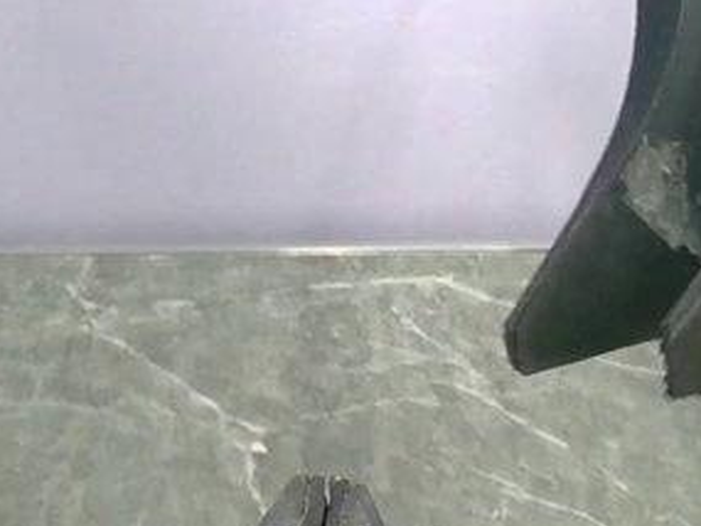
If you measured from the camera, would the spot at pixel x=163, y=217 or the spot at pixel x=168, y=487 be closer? The spot at pixel x=168, y=487
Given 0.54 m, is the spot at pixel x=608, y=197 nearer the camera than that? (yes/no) Yes
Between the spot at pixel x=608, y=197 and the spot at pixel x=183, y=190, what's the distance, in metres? 0.569 m
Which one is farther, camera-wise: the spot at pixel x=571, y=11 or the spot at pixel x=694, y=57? The spot at pixel x=571, y=11
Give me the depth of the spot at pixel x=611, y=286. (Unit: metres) 0.238 m
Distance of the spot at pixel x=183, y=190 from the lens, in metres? 0.773 m
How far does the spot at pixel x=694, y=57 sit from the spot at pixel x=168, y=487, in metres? 0.391 m
